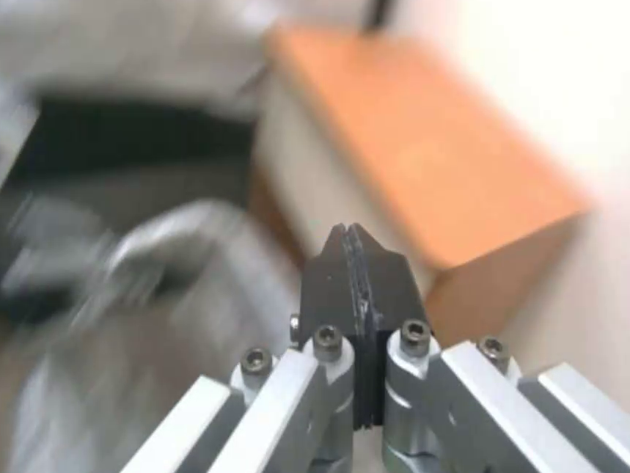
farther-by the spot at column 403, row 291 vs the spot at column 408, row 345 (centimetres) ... 2
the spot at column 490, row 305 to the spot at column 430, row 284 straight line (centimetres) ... 20
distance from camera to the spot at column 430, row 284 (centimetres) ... 36
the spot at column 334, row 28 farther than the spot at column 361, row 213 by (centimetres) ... 23
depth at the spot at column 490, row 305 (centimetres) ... 51
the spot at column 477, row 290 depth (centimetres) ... 44
